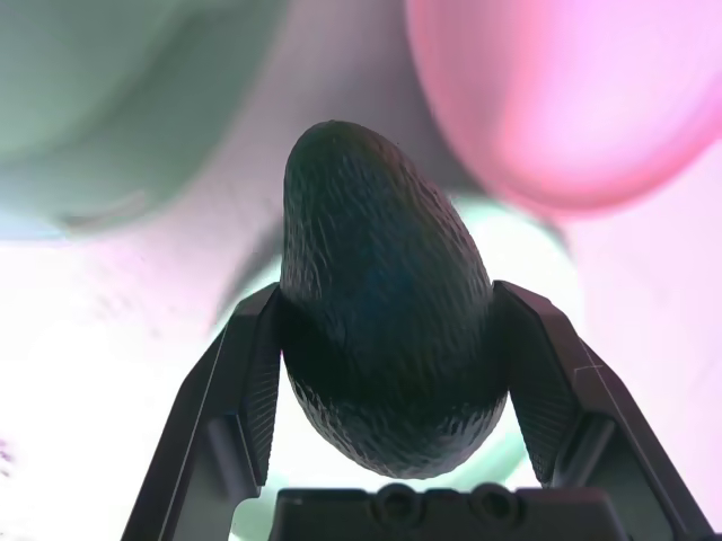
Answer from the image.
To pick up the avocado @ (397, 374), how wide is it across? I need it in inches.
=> 2.0
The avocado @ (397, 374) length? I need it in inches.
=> 3.3
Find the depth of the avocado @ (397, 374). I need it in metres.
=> 0.092
